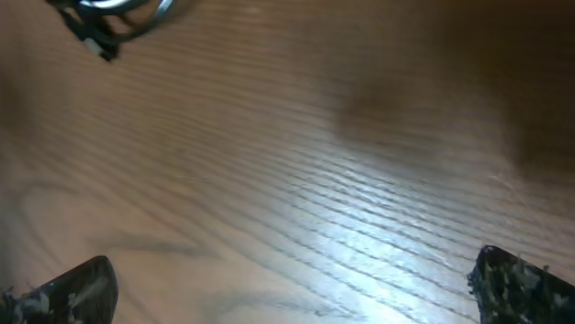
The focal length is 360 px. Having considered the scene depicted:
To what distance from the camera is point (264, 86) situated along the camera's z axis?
6.53 inches

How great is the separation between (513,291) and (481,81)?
77 mm

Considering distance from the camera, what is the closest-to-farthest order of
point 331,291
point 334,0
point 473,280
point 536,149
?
point 473,280
point 536,149
point 334,0
point 331,291

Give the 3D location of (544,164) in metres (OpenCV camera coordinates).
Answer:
(0.087, 0.001, 0.121)

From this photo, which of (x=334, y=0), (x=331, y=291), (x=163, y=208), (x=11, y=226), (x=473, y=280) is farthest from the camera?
(x=11, y=226)

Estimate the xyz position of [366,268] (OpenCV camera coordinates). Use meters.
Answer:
(0.034, 0.047, 0.157)

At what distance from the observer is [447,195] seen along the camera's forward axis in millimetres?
136

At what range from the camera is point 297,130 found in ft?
0.530

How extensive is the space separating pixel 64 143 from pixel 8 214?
0.116 m

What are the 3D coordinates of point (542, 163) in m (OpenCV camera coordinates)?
(0.086, 0.001, 0.121)

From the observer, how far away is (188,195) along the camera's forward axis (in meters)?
0.199

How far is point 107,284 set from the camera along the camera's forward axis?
90 mm

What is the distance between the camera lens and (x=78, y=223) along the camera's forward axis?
0.254 metres

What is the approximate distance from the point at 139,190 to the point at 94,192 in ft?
0.151

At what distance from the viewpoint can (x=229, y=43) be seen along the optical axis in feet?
0.561

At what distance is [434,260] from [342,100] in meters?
0.074

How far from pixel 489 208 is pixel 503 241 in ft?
0.043

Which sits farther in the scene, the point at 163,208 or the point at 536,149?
the point at 163,208

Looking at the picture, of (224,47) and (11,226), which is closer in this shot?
(224,47)

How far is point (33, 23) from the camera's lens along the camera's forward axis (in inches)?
9.52

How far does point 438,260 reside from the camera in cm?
14.2

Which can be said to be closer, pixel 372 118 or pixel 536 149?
pixel 536 149

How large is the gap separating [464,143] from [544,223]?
3.8 centimetres
